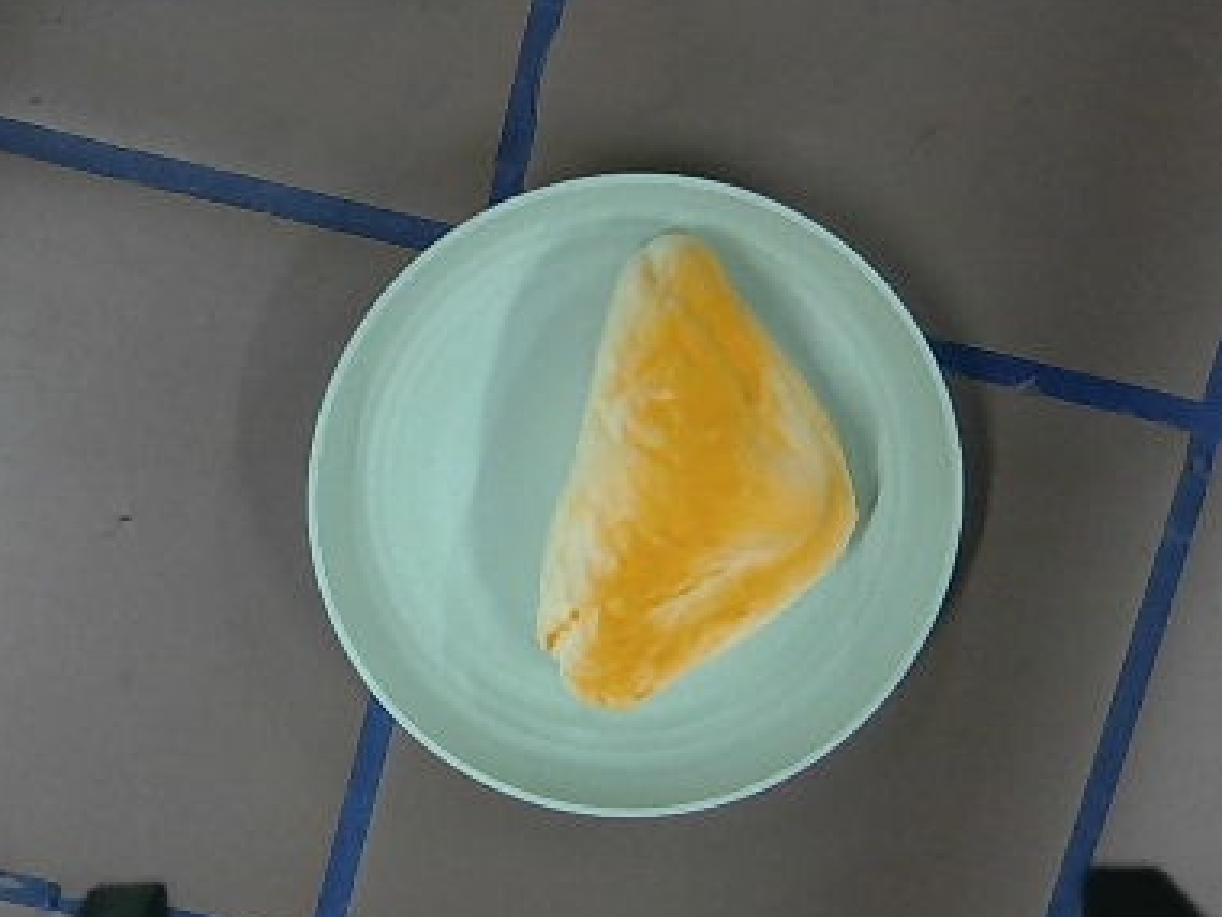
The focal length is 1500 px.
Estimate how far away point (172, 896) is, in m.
0.49
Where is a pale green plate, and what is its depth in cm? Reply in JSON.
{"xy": [451, 413], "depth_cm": 46.3}
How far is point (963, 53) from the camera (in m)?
0.46
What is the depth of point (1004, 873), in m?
0.50
